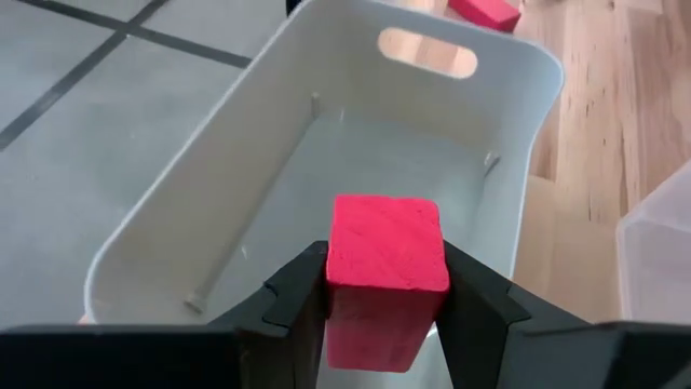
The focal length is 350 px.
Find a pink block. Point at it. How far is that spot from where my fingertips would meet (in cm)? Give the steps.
Where the fingertips would meet: at (380, 258), depth ≈ 11.0 cm
Pink block: at (385, 269), depth ≈ 8.4 cm
Ahead = object depth - fingertip depth = 8.4 - 11.0 = -2.6 cm
Right of the fingertips ≈ -0.1 cm
Down from the fingertips ≈ -0.2 cm
Distance = √(ahead² + right² + down²) = √((-2.6)² + (-0.1)² + (-0.2)²) = 2.6 cm
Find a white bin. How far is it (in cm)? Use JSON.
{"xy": [323, 141], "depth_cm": 23.5}
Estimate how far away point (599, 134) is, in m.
0.254
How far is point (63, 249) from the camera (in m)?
1.051
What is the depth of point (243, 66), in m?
1.474
